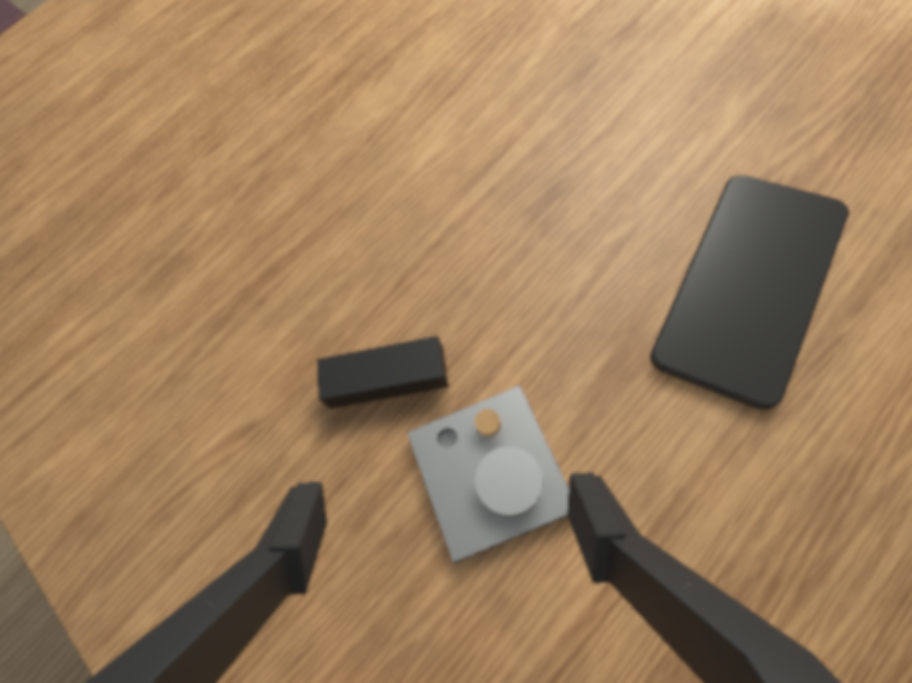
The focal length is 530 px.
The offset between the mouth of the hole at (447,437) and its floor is 0.6 centimetres.
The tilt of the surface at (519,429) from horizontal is 0°.
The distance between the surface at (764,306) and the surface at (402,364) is 21.8 centimetres.
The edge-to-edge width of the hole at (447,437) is 1.2 centimetres.
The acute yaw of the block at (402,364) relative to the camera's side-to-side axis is 8°.
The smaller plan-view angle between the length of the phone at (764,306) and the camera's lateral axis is 62°.
